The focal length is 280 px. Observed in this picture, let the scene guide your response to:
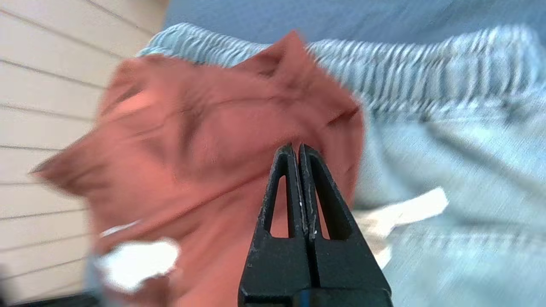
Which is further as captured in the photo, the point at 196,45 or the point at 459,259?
the point at 196,45

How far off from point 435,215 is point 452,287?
43 millimetres

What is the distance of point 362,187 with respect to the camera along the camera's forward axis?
169mm

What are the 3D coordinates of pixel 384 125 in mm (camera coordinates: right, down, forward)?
(68, -19, 170)

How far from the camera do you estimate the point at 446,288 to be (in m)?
0.164

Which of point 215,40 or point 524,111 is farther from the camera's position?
point 215,40

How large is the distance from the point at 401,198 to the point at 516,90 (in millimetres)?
80

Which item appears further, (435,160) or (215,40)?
(215,40)

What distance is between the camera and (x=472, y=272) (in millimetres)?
159

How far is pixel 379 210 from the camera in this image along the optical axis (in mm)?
168

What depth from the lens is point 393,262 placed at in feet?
0.570

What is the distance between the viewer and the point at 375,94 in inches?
6.72

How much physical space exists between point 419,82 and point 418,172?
2.07 inches

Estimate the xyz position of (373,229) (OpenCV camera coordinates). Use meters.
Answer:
(0.061, 0.046, 0.168)

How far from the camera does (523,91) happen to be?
5.29 inches

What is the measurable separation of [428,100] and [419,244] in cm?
8.8

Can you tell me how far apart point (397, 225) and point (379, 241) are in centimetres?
1.5

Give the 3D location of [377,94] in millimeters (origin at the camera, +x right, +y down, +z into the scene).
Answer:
(64, -38, 170)

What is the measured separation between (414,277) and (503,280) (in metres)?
0.045

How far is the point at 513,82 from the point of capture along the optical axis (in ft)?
0.450

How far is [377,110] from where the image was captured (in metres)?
0.171
